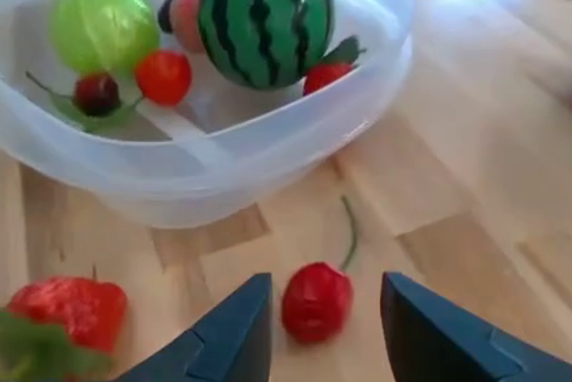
Query: how far up or down should you move the gripper, in its own frame, to line up on the tupperware at (214, 152)?
(A) 0.027 m down
(B) 0.027 m up
Result: (B) 0.027 m up
Query: sideways and vertical correction to aim the gripper at the red berry at (316, 298)?
Result: 0.002 m left / 0.018 m down
Query: How far is the red berry at (316, 298) beyond where the jaws currently end, along the gripper axis?
(A) 0.026 m
(B) 0.077 m
(C) 0.045 m
Result: (A) 0.026 m
Query: Tell me the along-axis distance from the gripper's tips to the tupperware at (214, 152).
(A) 0.036 m
(B) 0.072 m
(C) 0.019 m
(D) 0.009 m
Result: (A) 0.036 m
Query: Where does the tupperware at (214, 152) sit laterally compared with the fingertips?
(A) 0.034 m right
(B) 0.034 m left
Result: (B) 0.034 m left
